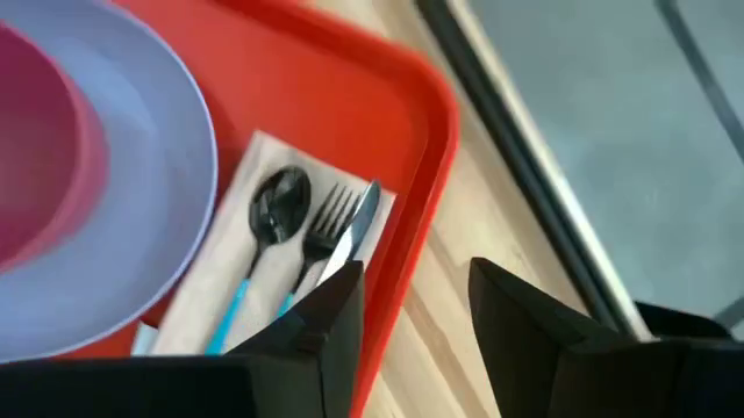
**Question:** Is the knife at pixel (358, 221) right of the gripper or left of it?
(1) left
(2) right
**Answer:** 1

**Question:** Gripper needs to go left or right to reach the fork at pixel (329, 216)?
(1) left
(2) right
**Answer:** 1

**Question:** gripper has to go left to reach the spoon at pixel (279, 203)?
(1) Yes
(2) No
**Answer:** 1

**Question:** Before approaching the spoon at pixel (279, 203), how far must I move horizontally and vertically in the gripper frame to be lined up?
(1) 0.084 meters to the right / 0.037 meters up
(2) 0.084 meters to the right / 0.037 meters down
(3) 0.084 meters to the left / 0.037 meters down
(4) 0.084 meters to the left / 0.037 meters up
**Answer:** 3

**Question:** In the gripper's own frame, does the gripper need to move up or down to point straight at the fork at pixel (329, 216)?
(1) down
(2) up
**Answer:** 1

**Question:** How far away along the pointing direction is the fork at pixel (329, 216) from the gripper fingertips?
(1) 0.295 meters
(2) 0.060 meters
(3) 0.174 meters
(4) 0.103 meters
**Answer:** 3

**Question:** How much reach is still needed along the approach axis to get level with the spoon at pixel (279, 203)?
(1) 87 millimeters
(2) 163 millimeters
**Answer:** 2

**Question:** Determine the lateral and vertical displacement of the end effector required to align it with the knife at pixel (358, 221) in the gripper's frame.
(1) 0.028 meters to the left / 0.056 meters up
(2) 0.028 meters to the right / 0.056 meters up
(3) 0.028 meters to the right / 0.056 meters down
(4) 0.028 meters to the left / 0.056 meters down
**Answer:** 4

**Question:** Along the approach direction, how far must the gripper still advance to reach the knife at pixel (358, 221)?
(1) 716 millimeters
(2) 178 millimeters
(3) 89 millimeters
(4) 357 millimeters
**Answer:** 2

